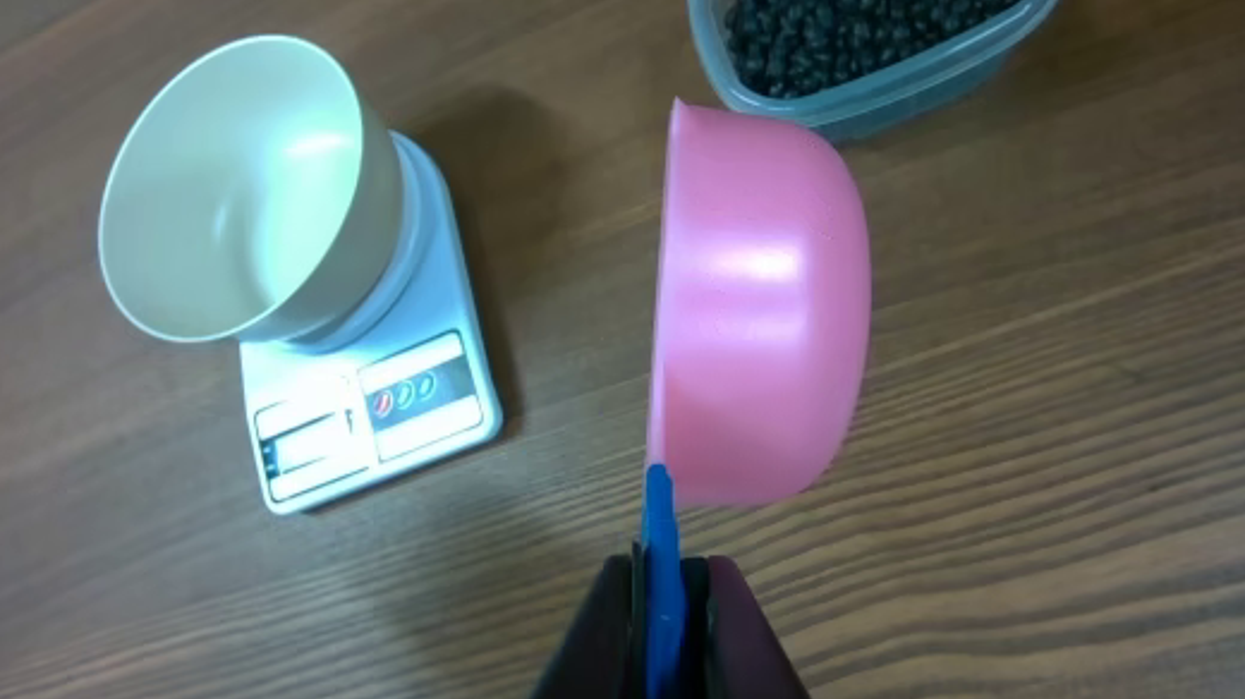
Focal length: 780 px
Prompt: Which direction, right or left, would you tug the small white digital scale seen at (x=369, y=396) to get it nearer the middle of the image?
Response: Right.

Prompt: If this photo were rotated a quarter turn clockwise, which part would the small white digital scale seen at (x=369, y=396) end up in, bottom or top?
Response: Top.

